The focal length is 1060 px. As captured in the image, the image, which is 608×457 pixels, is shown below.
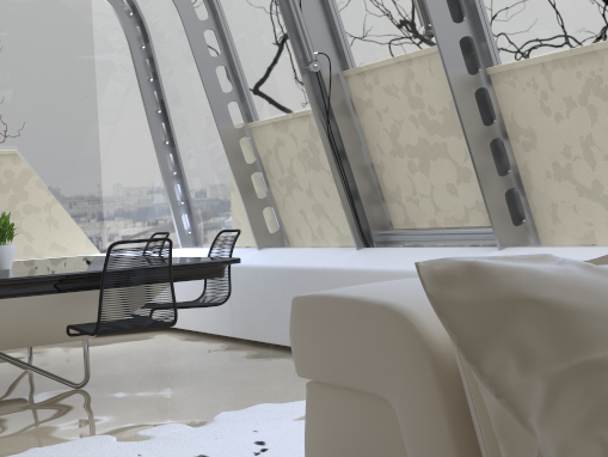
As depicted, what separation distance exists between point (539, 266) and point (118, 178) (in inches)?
348

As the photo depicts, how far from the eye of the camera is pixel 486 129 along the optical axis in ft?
19.1

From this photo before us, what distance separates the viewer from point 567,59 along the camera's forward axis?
5.22 m

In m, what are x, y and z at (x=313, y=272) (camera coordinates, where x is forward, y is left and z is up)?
(7.24, -0.07, -0.29)

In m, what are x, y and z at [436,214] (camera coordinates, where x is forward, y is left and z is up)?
(6.71, -0.85, 0.09)

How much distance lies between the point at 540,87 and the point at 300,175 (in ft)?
9.54

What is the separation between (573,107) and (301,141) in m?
2.91

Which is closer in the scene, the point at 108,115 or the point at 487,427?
the point at 487,427

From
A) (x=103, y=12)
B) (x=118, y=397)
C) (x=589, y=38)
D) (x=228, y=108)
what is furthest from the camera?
(x=103, y=12)

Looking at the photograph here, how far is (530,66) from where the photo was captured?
17.9ft

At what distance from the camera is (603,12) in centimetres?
499

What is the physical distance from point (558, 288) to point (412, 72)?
5.04 meters

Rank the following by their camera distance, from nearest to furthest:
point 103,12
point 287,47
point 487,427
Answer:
point 487,427, point 287,47, point 103,12

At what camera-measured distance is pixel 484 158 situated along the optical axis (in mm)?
5804

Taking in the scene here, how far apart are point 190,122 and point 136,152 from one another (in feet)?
2.45

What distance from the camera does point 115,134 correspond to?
998 centimetres

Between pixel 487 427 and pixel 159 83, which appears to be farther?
pixel 159 83

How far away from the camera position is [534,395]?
1.43 metres

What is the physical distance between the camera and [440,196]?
6606mm

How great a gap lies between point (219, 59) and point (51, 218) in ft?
8.46

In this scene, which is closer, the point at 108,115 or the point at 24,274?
the point at 24,274

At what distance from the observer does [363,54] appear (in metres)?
6.88

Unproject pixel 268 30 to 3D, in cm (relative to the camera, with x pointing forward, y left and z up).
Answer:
(784, 26, 146)
